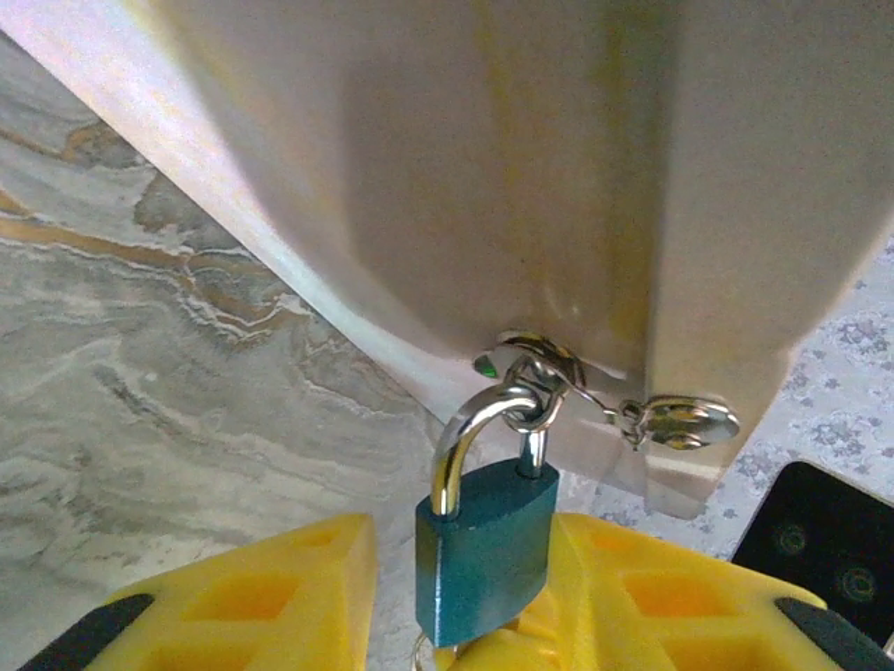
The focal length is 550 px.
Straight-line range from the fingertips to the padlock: 7 millimeters.
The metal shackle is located 27 millimeters from the end effector's fingertips.
